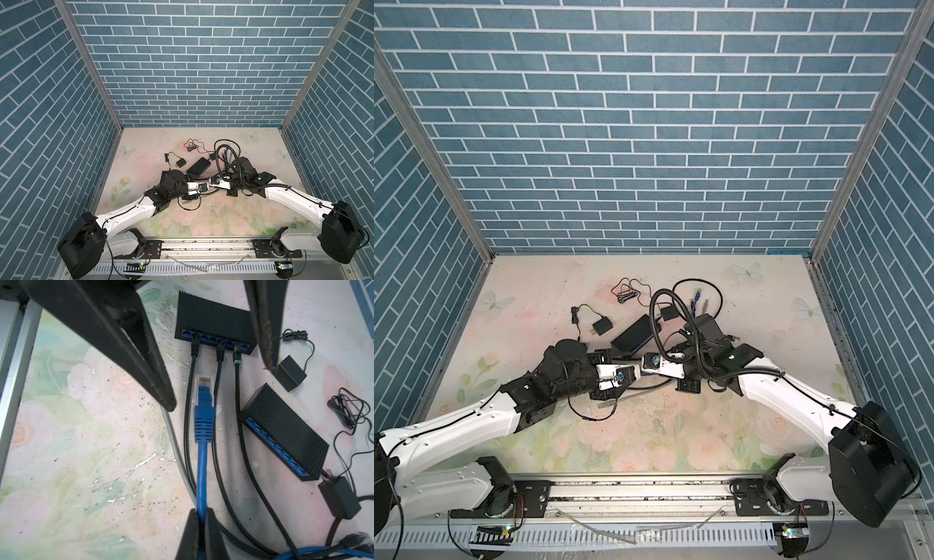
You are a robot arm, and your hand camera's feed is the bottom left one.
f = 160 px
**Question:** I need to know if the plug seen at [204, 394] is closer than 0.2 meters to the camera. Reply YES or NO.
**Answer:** YES

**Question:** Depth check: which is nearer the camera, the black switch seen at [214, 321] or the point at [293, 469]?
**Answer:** The point at [293, 469]

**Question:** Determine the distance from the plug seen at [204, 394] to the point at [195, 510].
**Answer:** 0.067 meters

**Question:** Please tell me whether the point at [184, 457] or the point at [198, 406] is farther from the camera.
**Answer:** The point at [184, 457]

